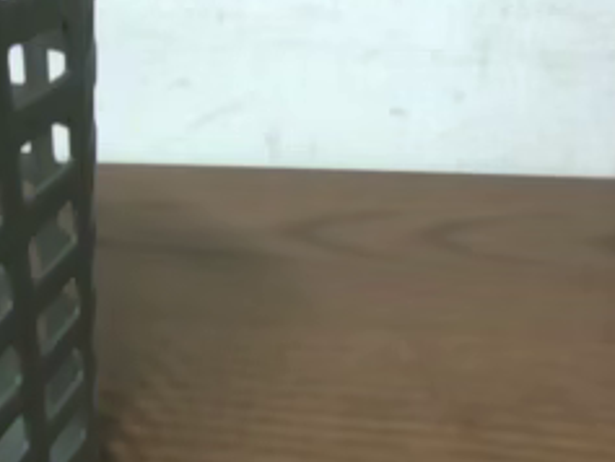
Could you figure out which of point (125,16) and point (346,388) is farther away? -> Point (125,16)
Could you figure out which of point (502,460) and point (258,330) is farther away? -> Point (258,330)
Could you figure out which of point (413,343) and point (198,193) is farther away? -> Point (198,193)
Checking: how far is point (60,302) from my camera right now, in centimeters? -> 24.7 cm
